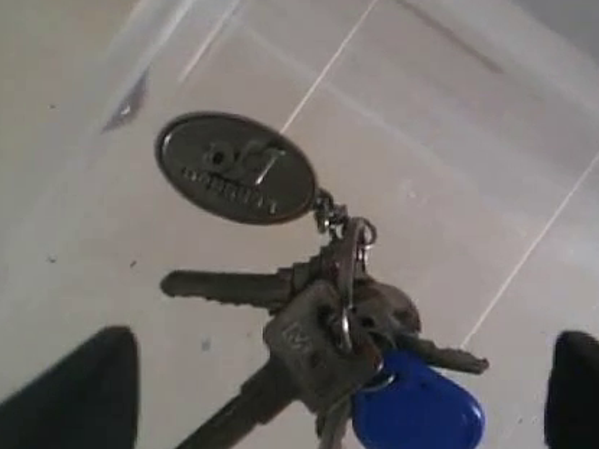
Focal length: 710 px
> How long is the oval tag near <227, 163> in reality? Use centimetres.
3.8cm.
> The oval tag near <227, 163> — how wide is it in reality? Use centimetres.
2.3cm.
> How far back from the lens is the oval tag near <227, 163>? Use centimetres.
16.3cm.
